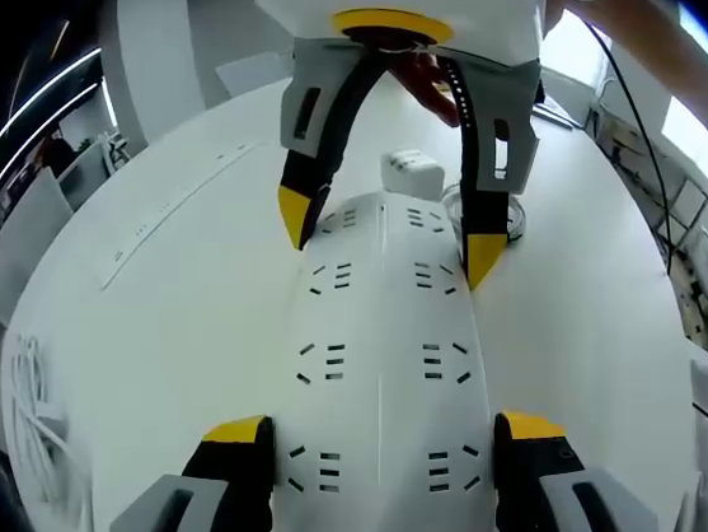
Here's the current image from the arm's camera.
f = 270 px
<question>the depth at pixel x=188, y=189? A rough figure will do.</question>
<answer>0.29 m.</answer>
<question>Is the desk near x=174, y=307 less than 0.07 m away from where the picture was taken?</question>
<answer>No.</answer>
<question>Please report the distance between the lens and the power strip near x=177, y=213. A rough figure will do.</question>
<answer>0.26 m.</answer>
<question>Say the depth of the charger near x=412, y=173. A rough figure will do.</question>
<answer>0.18 m.</answer>
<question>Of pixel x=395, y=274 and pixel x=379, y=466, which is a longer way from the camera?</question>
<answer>Pixel x=395, y=274.</answer>
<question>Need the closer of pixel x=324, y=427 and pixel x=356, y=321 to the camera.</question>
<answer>Pixel x=324, y=427.</answer>
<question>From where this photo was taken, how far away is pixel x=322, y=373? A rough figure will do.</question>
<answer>0.10 m.</answer>
